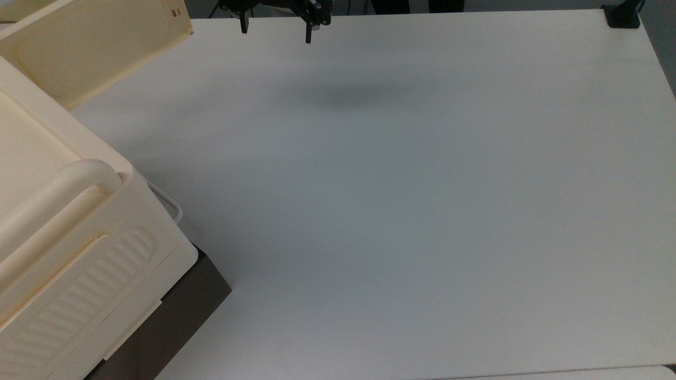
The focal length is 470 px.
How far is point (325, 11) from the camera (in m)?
0.631
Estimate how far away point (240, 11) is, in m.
0.644
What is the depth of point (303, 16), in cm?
64.1
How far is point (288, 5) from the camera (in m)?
0.619
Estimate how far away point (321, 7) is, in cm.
62.4
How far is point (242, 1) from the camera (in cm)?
63.5
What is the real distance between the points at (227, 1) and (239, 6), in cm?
1.6
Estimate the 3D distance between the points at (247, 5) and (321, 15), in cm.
10.0
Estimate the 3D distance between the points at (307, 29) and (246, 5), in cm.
9.0
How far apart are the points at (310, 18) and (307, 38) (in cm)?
4.2
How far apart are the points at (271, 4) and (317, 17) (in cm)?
6.4
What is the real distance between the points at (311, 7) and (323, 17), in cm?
2.7
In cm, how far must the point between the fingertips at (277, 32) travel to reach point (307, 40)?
4.7
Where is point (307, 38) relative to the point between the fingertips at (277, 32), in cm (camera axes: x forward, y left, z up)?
-1.1, -4.5, -1.2
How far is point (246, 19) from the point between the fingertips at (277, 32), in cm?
4.9
